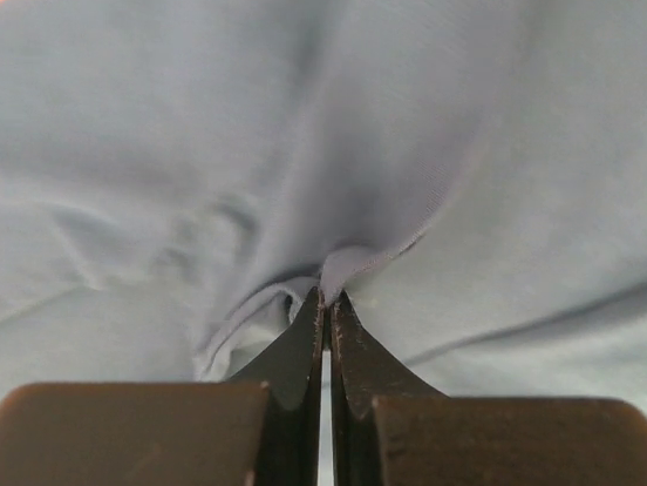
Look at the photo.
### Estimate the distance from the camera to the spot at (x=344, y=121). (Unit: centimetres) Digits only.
13.3

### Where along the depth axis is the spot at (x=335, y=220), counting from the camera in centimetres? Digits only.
14.6

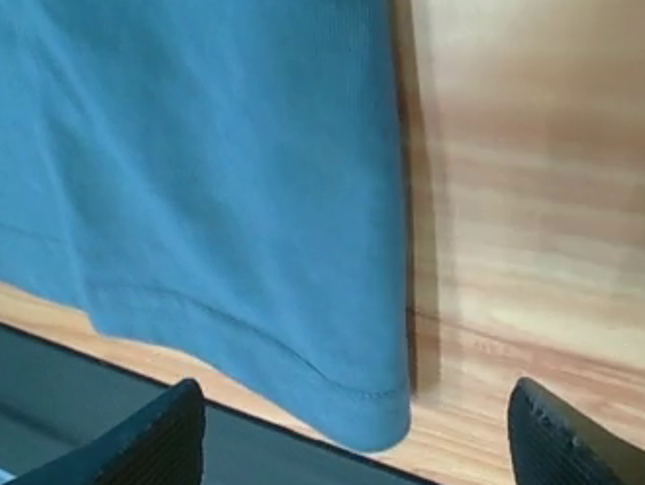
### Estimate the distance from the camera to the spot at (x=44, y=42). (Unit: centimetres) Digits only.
19.3

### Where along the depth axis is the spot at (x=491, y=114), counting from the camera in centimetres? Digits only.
15.2

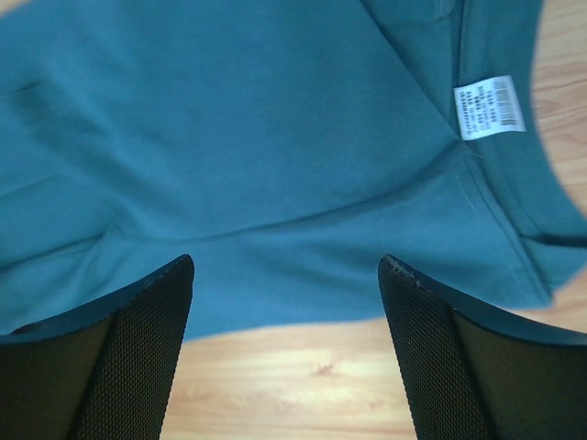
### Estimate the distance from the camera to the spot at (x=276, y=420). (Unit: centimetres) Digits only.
32.5

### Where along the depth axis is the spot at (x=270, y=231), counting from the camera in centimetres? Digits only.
21.5

